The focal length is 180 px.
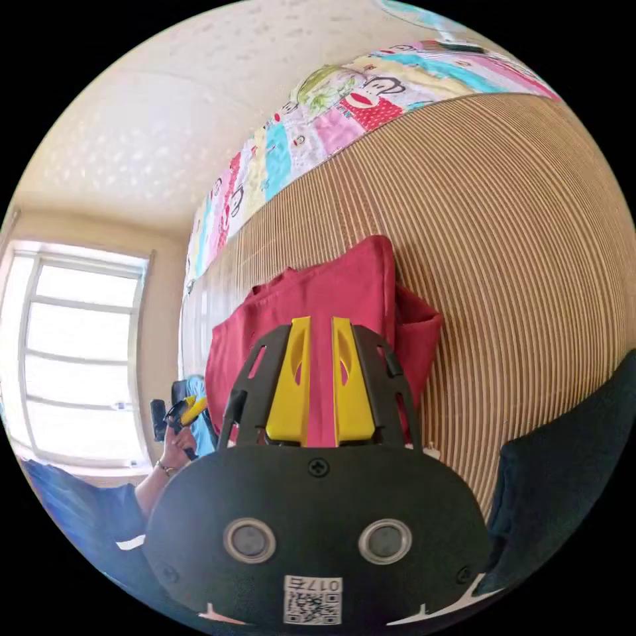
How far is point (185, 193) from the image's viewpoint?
87.8 cm

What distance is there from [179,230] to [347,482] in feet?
6.02

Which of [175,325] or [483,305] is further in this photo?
[175,325]

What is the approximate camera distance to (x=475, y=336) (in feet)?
0.47

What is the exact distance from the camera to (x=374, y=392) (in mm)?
72

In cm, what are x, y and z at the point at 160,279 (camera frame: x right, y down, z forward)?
(-129.4, -37.3, 117.3)

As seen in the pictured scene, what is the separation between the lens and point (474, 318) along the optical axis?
0.15 m

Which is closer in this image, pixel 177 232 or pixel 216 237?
pixel 216 237

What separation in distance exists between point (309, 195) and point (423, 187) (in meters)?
0.23

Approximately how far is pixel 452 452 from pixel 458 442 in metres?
0.01

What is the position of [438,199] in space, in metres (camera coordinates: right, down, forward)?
(0.149, -0.155, 0.168)

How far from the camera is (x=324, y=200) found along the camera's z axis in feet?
0.97

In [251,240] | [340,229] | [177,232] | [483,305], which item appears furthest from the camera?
[177,232]

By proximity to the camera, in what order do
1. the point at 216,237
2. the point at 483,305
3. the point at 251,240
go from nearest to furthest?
the point at 483,305 → the point at 251,240 → the point at 216,237

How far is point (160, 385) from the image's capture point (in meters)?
1.04

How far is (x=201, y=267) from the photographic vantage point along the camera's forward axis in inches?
31.31

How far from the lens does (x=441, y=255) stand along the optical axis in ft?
0.56

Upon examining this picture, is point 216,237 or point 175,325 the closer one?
point 216,237

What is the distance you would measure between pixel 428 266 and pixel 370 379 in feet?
0.56

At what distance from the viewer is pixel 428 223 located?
0.18 metres

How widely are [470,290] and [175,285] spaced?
5.811 feet

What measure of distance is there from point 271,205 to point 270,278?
0.21 metres

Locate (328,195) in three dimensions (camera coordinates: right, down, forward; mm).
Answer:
(19, -236, 291)
